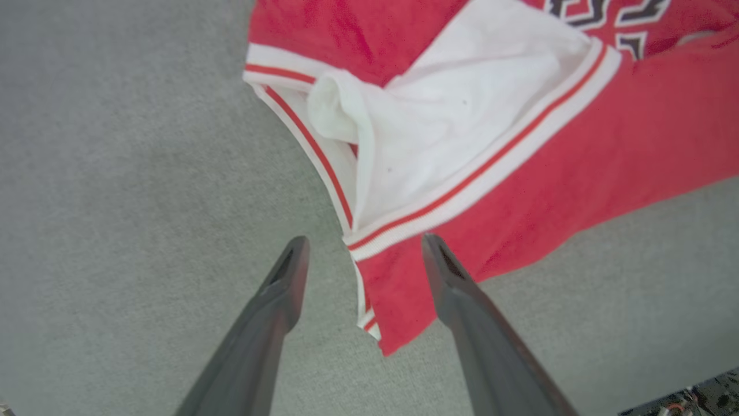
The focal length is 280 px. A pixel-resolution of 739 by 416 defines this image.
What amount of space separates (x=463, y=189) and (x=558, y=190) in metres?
0.059

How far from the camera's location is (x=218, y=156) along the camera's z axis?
182 mm

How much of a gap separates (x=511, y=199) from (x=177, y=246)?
0.213 meters

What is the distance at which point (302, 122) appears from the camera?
163 mm

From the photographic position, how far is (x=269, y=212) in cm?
18.2

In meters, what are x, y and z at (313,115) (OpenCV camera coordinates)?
(-0.027, -0.043, 0.148)

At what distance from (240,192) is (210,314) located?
0.084 meters

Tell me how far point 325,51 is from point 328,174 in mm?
67

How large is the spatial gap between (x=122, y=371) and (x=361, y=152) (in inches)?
9.10

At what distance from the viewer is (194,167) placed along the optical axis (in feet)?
0.600

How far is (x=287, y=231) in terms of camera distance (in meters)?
0.182

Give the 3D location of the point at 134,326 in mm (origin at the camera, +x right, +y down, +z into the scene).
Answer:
(-160, 89, 191)

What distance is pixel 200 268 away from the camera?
0.186m

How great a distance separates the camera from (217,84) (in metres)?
0.178

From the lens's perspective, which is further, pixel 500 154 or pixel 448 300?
pixel 500 154

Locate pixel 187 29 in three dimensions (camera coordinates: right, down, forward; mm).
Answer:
(-110, -106, 172)

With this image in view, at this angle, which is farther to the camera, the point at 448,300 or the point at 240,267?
the point at 240,267

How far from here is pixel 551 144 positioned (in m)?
0.161

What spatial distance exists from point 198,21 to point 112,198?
0.426 feet

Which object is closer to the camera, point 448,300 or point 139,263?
point 448,300

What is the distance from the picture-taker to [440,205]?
6.30 inches
